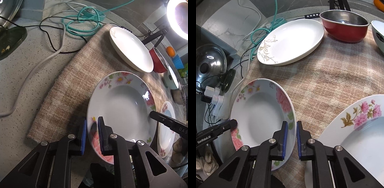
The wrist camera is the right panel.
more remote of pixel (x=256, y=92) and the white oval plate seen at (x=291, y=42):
The white oval plate seen at (x=291, y=42)
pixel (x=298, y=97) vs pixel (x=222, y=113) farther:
Pixel (x=222, y=113)
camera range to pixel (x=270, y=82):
14.6 centimeters
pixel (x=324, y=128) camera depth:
12.1 centimeters
